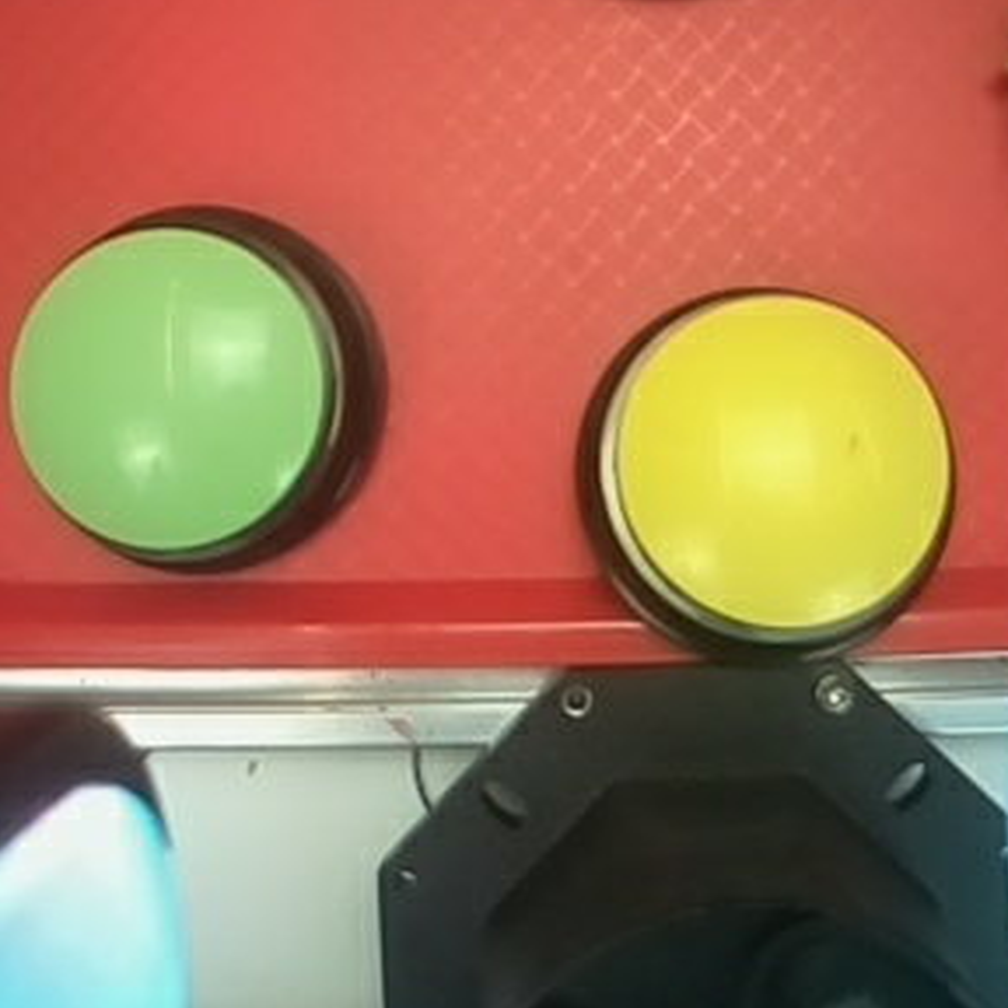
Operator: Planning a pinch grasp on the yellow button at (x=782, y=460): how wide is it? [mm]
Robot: About 75 mm.
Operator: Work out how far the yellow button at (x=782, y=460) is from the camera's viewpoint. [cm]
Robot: About 24.2 cm.
